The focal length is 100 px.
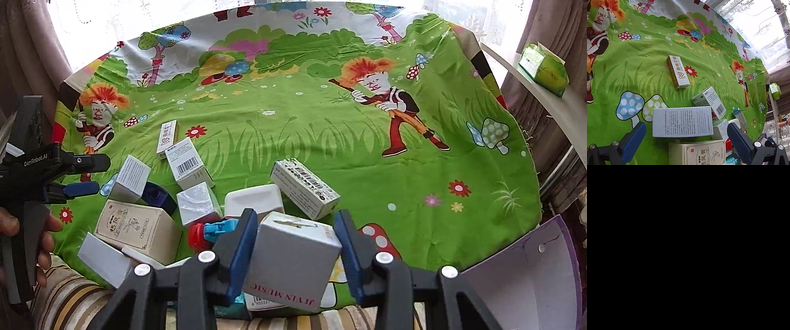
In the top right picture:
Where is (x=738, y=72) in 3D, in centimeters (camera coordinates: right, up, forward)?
(26.3, 6.1, 46.7)

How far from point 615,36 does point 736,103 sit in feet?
1.398

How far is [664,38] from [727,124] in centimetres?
28.2

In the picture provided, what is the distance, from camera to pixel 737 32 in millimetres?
517

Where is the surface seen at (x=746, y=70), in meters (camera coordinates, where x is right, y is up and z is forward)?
(0.340, 0.080, 0.499)

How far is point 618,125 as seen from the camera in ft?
0.347

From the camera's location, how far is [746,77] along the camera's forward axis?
0.484 m

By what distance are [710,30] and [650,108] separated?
0.416m

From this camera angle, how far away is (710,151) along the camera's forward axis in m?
0.123

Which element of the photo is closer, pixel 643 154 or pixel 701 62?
pixel 643 154

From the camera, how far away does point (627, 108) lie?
0.127 meters

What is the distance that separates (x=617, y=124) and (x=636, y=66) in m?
0.113

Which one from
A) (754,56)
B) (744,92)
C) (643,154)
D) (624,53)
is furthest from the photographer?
(754,56)

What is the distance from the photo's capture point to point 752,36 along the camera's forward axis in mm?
534

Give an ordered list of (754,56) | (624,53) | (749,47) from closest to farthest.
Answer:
(624,53) < (754,56) < (749,47)

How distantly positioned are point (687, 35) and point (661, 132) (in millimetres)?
330

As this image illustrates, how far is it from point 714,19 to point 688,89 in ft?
1.328

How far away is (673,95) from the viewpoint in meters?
0.193

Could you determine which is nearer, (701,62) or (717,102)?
(717,102)

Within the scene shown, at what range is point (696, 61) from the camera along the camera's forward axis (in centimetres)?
29.2

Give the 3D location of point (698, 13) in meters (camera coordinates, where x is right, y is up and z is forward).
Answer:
(0.044, 0.311, 0.358)

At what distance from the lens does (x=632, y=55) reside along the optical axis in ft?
0.584

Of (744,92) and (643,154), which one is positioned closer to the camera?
(643,154)
